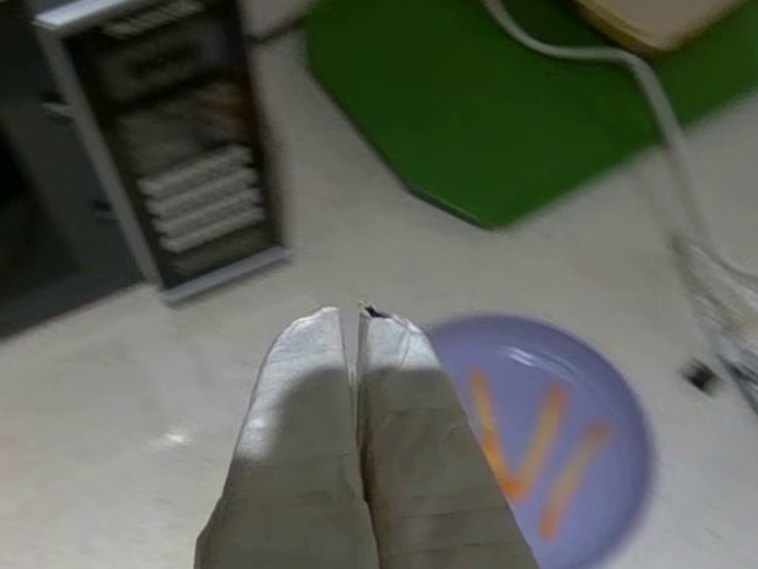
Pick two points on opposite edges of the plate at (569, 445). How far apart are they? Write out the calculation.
Actual size ≈ 17.4 cm
Edge pixels: (506, 315), (619, 546)
Apparent size = √((619 - 506)² + (546 - 315)²) = 257 px
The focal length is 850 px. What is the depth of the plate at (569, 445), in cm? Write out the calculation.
Distance from the camera = focal length · actual size / apparent size = 850 · 17.4 / 257 = 57.5 cm
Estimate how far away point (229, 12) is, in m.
0.429
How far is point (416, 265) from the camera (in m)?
0.645
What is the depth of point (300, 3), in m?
0.761
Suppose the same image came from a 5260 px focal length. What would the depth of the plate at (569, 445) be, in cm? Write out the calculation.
Distance from the camera = focal length · actual size / apparent size = 5260 · 17.4 / 257 = 356.1 cm
